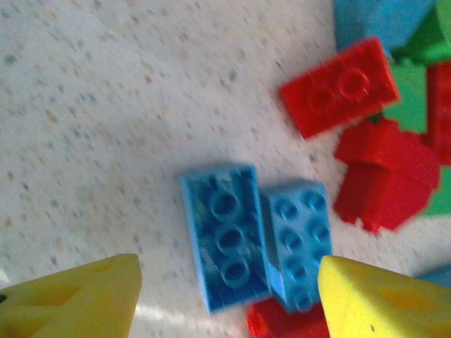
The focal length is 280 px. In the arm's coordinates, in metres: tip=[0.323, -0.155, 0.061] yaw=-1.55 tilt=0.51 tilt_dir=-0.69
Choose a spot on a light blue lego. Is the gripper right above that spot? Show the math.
Light blue lego: pixel (221, 198)
Where the gripper would land: (205, 238)
Offset right in the image: about 0.008 m
Offset up in the image: about 0.018 m
Image right, in the arm's axes = (cos(yaw), sin(yaw)) = (cos(-1.55), sin(-1.55)) = (0.021, -1.000)
Image up, in the arm's axes = (-sin(yaw), cos(yaw)) = (1.000, 0.021)
Move = offset right * image right + offset up * image up = 0.008 * (0.021, -1.000) + 0.018 * (1.000, 0.021) = (0.018, -0.008) m
Goal = tip + move = (0.323, -0.155) + (0.018, -0.008) = (0.341, -0.163) m
Length of the move = sqrt(0.018^2 + (-0.008)^2) = 0.01970 m
Lined up (within 0.02 m)? 0.01970 < 0.02, so yes
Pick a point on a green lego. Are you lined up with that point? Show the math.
Green lego: pixel (428, 48)
Where the gripper would land: (205, 238)
Offset right in the image: about 0.122 m
Offset up in the image: about 0.093 m
Image right, in the arm's axes = (cos(yaw), sin(yaw)) = (cos(-1.55), sin(-1.55)) = (0.021, -1.000)
Image up, in the arm's axes = (-sin(yaw), cos(yaw)) = (1.000, 0.021)
Move = offset right * image right + offset up * image up = 0.122 * (0.021, -1.000) + 0.093 * (1.000, 0.021) = (0.096, -0.120) m
Goal = tip + move = (0.323, -0.155) + (0.096, -0.120) = (0.419, -0.275) m
Length of the move = sqrt(0.096^2 + (-0.120)^2) = 0.154 m
Lined up (within 0.02 m)? 0.154 >= 0.02, so no
